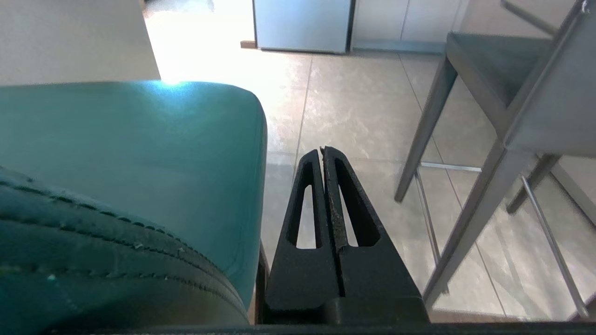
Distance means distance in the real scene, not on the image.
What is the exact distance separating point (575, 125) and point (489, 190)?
0.17m

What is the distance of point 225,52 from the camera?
7.047ft

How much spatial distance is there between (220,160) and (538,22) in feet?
5.74

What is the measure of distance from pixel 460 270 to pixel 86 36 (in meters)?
1.23

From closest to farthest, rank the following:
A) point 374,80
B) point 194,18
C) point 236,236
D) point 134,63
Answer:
point 236,236
point 134,63
point 374,80
point 194,18

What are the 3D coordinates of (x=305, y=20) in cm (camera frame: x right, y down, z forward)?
(3.9, -103.7, 209.5)

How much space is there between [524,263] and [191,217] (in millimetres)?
1122

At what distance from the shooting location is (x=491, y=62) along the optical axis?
2.104ft

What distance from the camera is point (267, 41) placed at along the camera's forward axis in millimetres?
2226

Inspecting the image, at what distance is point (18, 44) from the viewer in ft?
1.90

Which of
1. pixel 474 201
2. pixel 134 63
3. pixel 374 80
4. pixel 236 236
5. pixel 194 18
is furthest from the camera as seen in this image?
pixel 194 18

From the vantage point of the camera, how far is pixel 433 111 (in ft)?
2.92

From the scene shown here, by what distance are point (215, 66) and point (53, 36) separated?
137.4 centimetres

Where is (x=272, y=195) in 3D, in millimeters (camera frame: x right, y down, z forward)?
(-104, 104, 1132)

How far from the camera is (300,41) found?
2.19 m

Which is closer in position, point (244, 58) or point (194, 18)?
point (244, 58)

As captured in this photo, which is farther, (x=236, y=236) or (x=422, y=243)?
(x=422, y=243)

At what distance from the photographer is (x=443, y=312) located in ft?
2.71

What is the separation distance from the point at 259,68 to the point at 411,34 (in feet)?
3.76

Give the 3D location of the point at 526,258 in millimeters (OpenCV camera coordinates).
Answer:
(744, 297, 971)

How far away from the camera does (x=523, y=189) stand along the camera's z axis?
41.25 inches

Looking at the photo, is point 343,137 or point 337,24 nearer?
point 343,137

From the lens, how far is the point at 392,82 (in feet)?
6.24
